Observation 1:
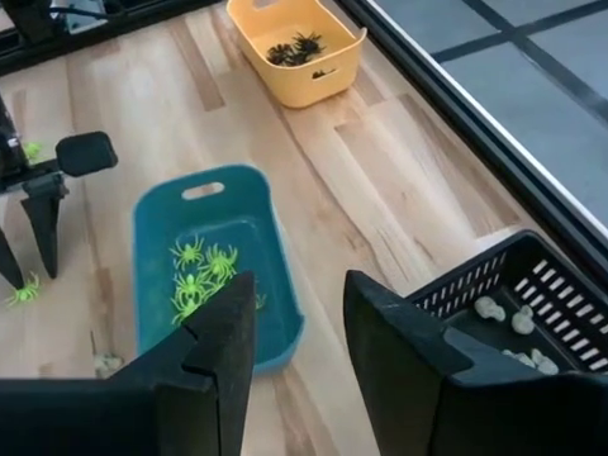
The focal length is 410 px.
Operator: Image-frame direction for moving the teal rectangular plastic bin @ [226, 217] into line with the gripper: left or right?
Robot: right
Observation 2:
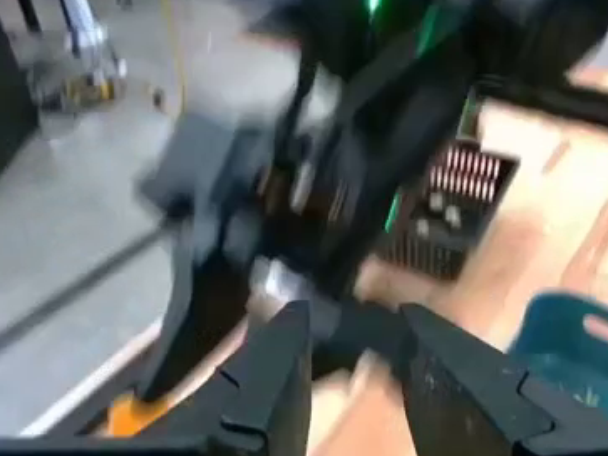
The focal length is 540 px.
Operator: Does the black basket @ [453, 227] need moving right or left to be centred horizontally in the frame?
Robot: left
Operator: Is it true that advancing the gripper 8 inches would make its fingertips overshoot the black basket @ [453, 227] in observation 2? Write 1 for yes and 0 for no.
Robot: 0
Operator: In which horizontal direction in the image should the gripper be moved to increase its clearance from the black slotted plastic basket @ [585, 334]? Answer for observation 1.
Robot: left
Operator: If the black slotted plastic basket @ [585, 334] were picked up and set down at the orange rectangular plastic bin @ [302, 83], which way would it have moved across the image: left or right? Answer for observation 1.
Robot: left
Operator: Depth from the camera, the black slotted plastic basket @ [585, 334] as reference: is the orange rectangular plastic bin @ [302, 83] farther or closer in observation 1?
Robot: farther
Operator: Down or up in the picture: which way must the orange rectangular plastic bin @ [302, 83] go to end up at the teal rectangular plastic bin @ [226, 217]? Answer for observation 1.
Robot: down
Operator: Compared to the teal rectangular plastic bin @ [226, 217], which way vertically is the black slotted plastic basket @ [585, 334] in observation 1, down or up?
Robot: down
